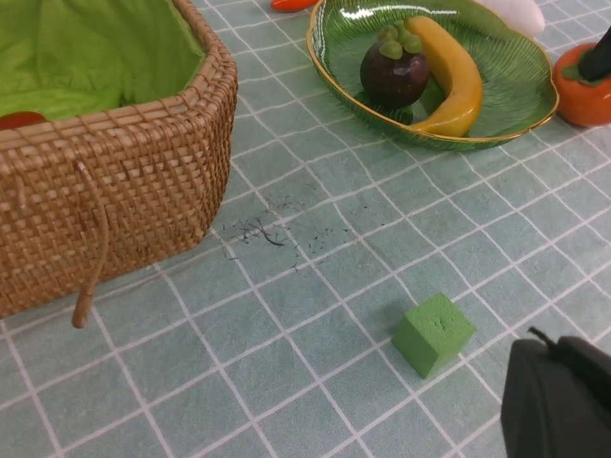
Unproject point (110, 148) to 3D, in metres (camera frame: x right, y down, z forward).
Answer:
(-0.103, -0.043, 0.310)

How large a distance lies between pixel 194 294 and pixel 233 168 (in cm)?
13.6

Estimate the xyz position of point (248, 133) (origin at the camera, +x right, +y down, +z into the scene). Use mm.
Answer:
(-52, -87, 530)

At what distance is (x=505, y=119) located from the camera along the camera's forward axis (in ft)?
1.85

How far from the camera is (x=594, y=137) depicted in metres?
0.63

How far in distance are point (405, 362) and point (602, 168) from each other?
34.8 cm

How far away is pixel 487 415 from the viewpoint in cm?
38.1

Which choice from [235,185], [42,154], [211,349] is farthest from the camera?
[235,185]

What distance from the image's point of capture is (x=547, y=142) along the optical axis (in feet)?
2.00

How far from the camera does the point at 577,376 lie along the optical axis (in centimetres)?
9.5

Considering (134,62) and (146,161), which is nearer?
(146,161)

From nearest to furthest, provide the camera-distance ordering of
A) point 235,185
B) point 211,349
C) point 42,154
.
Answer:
point 42,154, point 211,349, point 235,185

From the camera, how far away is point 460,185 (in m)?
0.54

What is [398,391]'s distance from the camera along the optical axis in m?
0.38

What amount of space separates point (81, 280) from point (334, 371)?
173mm

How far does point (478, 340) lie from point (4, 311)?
317 millimetres

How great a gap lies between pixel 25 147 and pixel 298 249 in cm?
21.2

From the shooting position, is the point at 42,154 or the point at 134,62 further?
the point at 134,62

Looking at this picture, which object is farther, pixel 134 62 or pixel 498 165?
pixel 498 165

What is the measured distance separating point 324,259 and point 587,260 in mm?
239

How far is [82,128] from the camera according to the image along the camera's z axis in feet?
1.00

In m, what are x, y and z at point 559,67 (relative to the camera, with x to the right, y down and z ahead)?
(0.250, -0.160, 0.564)

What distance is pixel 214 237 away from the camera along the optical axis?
0.44 m
